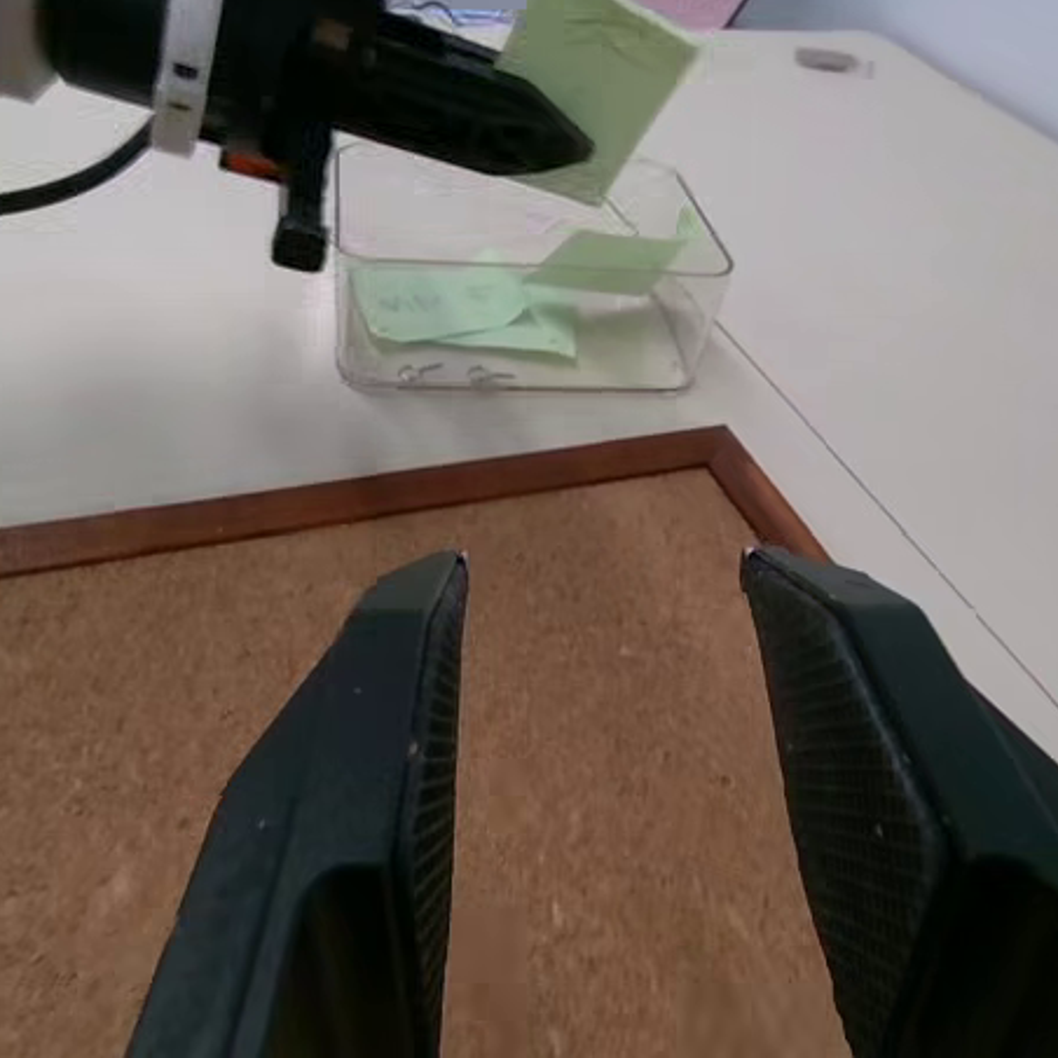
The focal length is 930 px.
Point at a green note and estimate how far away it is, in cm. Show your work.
Location: (598, 52)
Edges: (505, 50), (646, 129)
Apparent span = √((646 − 505)² + (129 − 50)²) = 162 px
Actual span ≈ 4.4 cm
Depth = focal length × actual span / apparent span = 930 × 4.4 / 162 = 25.3 cm
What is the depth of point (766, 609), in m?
0.10
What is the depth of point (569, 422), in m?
0.35
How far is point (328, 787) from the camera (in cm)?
6.2
